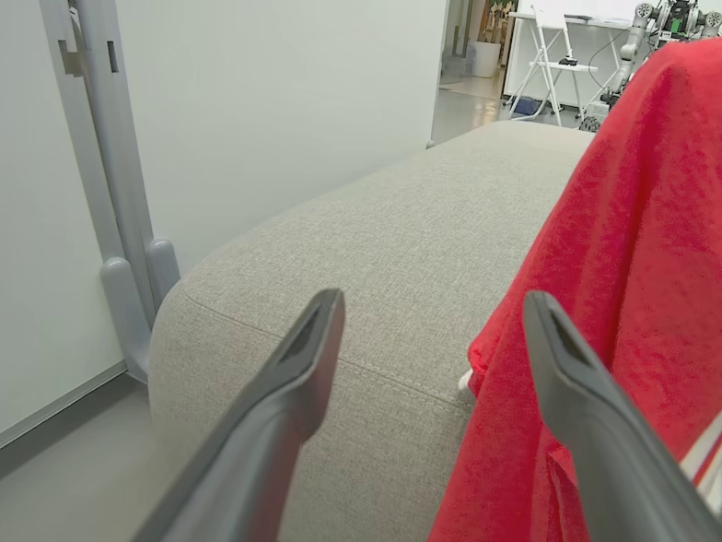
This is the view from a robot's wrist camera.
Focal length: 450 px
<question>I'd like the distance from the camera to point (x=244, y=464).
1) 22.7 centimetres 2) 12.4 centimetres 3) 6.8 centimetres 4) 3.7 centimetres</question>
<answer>3) 6.8 centimetres</answer>
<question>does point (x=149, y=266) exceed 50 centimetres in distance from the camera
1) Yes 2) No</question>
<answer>1) Yes</answer>
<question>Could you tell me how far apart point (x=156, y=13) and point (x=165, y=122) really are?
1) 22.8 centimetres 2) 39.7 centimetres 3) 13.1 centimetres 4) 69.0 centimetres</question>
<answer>3) 13.1 centimetres</answer>
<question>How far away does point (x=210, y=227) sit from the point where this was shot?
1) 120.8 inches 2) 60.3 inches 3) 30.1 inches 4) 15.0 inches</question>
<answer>3) 30.1 inches</answer>
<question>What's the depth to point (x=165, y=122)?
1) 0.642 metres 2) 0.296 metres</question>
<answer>1) 0.642 metres</answer>
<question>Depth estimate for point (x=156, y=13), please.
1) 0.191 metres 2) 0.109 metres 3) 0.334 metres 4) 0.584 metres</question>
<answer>4) 0.584 metres</answer>
